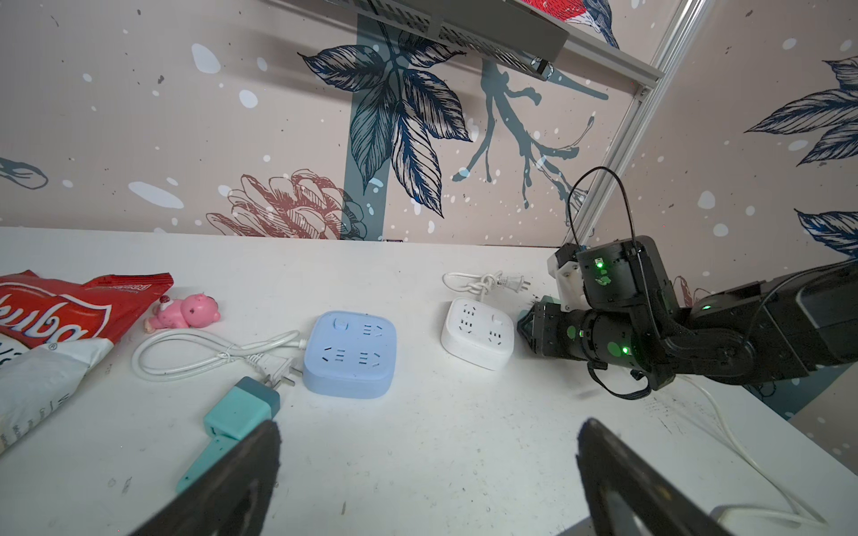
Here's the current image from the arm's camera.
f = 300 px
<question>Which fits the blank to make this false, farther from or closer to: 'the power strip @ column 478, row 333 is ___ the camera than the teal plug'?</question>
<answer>Closer to</answer>
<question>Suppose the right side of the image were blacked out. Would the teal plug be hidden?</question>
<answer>No</answer>
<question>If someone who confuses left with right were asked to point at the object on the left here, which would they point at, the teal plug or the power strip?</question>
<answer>The power strip</answer>
